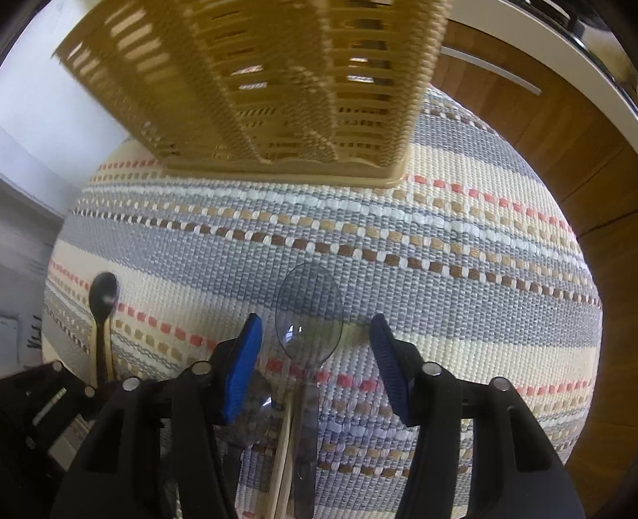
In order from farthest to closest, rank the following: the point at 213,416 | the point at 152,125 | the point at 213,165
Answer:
the point at 213,165 > the point at 152,125 > the point at 213,416

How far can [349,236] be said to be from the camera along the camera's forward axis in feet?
0.452

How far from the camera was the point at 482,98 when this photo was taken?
8.59 inches

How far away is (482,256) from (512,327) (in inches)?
1.94

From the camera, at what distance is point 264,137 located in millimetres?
108

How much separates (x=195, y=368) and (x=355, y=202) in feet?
0.388

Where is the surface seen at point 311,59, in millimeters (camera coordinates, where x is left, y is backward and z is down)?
(2, -61, -64)

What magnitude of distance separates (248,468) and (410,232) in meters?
0.174

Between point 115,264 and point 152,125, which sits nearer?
point 152,125

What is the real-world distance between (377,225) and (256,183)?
80 mm

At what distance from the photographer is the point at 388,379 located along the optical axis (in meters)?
0.084

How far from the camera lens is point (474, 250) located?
12.9 cm

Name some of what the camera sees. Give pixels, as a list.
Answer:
- clear spoon [308, 316]
- chopstick [282, 455]
- black spoon [104, 305]

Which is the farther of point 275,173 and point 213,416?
point 275,173

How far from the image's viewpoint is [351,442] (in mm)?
109

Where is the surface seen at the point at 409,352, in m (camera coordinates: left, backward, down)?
(-0.035, -0.086, 0.035)

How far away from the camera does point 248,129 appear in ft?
0.334

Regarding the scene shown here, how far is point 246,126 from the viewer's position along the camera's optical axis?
0.100 meters
